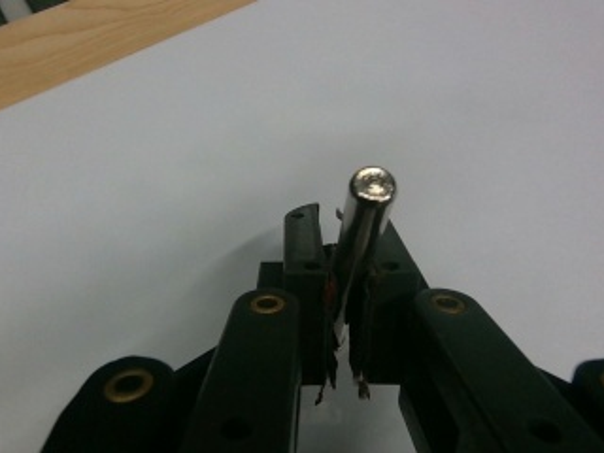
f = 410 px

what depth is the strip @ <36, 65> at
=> 18.2 cm
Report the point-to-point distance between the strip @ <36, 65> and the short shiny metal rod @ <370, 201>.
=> 18.9 cm
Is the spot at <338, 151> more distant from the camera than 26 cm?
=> no
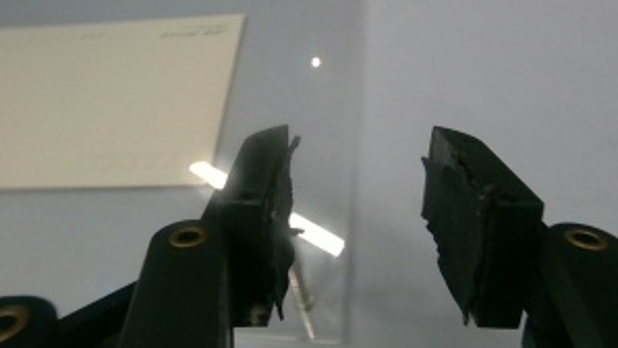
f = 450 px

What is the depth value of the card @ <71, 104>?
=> 25.5 cm
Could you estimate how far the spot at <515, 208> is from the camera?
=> 7.2 cm
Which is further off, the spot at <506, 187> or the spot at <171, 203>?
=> the spot at <171, 203>
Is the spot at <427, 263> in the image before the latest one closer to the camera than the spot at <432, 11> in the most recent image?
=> yes
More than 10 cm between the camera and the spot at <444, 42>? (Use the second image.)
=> yes
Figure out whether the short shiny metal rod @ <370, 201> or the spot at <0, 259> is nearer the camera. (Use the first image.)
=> the short shiny metal rod @ <370, 201>
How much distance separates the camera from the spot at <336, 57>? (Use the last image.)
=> 25.8 cm
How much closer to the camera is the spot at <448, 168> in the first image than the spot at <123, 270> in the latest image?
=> 5.4 cm
